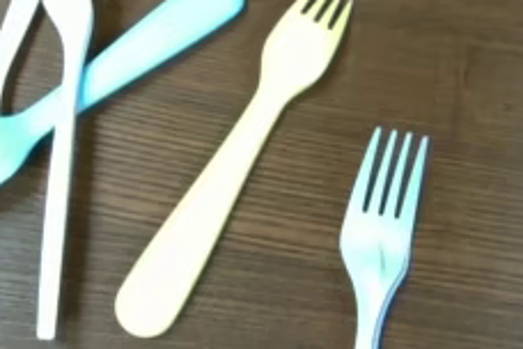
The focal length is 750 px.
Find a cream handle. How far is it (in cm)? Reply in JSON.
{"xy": [161, 281], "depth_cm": 26.7}
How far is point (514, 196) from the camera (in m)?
0.292
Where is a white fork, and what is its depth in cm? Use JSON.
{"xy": [379, 216], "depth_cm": 28.2}
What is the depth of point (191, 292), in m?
0.270
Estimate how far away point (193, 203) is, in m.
0.278
